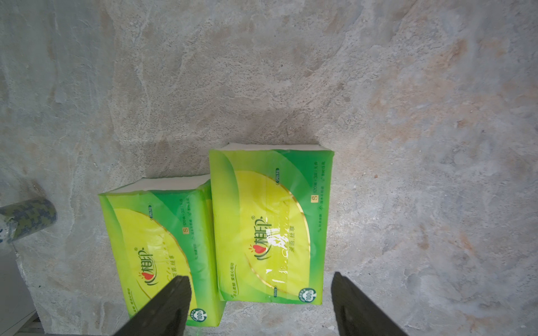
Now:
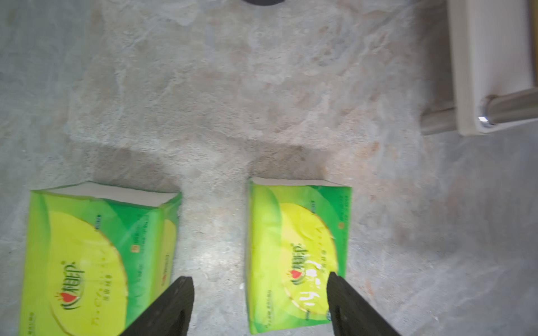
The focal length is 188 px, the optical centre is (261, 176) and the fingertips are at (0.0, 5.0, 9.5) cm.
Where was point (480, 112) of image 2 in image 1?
out of view
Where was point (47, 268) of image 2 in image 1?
[127, 254]
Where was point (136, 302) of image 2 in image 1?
[199, 276]
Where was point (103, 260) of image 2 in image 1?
[163, 244]
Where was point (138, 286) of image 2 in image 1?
[197, 262]
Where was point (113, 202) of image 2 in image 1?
[157, 192]
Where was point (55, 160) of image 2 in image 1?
[116, 166]
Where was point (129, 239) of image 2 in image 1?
[178, 222]
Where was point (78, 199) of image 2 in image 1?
[131, 195]
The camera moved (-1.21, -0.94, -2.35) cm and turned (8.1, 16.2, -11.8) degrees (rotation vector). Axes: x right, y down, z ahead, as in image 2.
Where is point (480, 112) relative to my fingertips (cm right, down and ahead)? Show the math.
Match in image 1: out of view, so can't triangulate
Depth by eye: about 18.7 cm
Right of the camera: about 21.8 cm
Down from the camera: about -6.0 cm
From the fingertips = (right, down, depth) - fingertips = (21.8, -6.0, 18.7) - (0.0, 5.0, 9.5) = (21.8, -11.0, 9.2) cm
Is that point where the fingertips would close? no
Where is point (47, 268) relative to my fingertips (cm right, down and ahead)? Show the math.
Match in image 1: (127, 254)
Lens distortion: small
With the camera's turn undone = (127, 254) rotated by (-8.1, -16.2, 11.8) degrees = (-19, 272)
Parallax in x = -19 - 47 = -66 px
Pixels from centre = -19 - 261 = -280 px
Depth = (focal length * move right - pixels from centre * move ahead) / parallax = (188 * (-1.21) - (-280) * (-2.35)) / (-66) = (-227.48 - 658) / (-66) = -885.48 / (-66) = 13.4 cm
Right of the camera: about -15.4 cm
Down from the camera: about 6.1 cm
From the fingertips = (right, down, depth) - fingertips = (-15.4, 6.1, 13.4) - (0.0, 5.0, 9.5) = (-15.4, 1.1, 3.9) cm
Is that point where the fingertips would close? no
